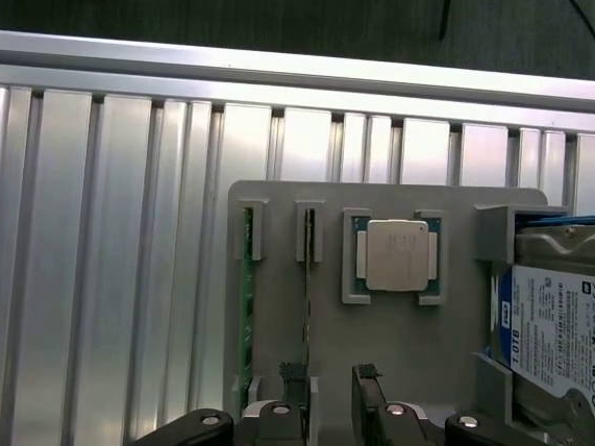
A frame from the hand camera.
Need depth of point (278, 380) from the camera. Measure in cm. Roughly is fine.

About 26 centimeters.

Seen from the camera, which is farther off, the processor @ (395, 256) or the hard drive @ (566, 332)?

The processor.

Depth estimate for point (325, 113), please. Measure in cm. Roughly is fine.

About 27 centimeters.

How far apart are the hard drive @ (566, 332) and the processor @ (395, 256) in real space, point to point, in cm? Roughly is fine.

About 10 centimeters.

How far off is the grey holder tray @ (331, 332) from whoever took this picture, in cm? Roughly is fine.

About 26 centimeters.

